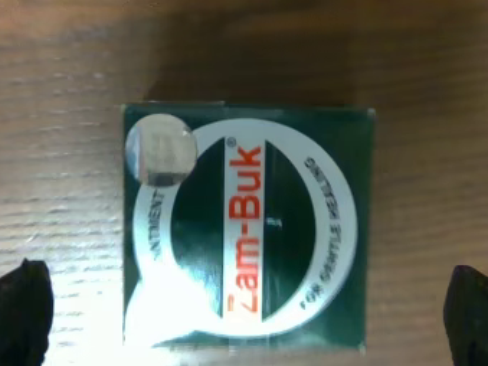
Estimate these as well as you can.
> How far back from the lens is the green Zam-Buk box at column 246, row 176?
About 0.11 meters
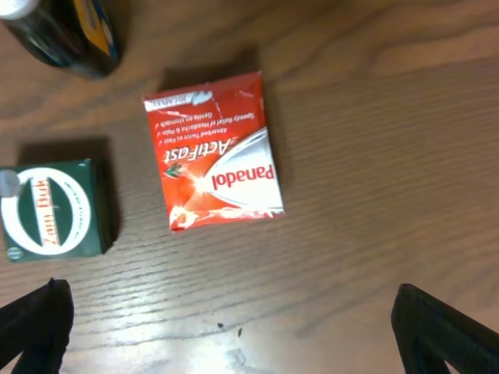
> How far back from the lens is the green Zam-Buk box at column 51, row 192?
About 0.21 meters
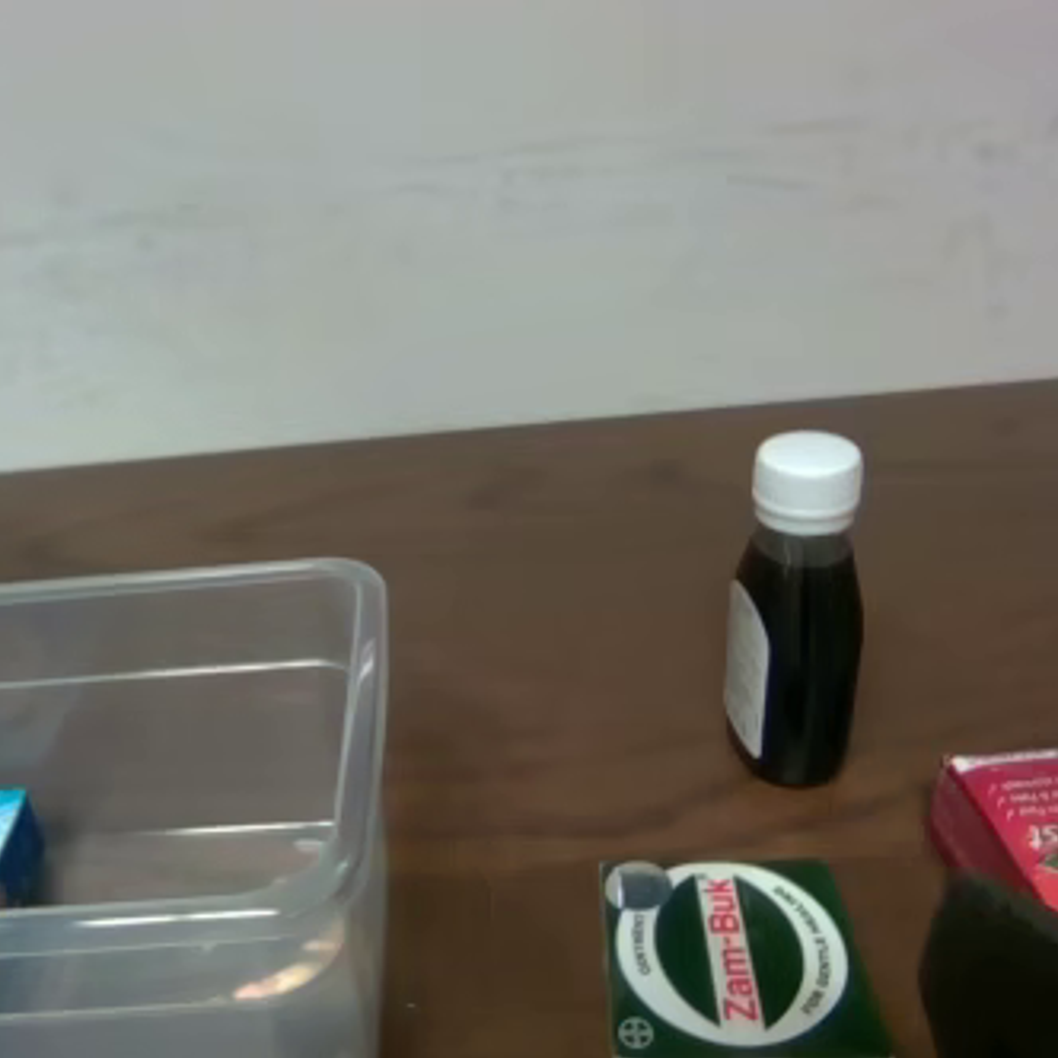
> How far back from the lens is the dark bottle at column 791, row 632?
About 0.31 meters
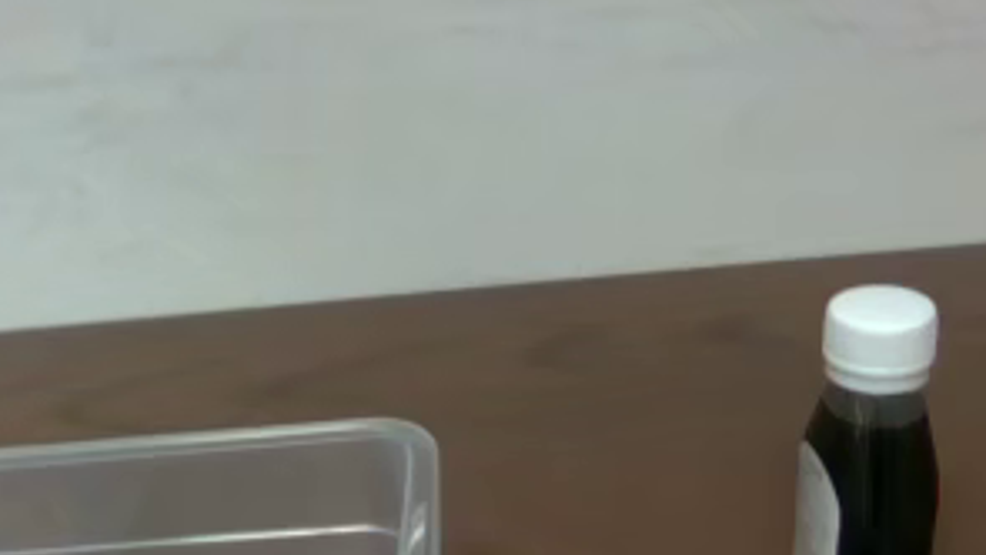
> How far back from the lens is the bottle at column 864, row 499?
About 0.31 meters
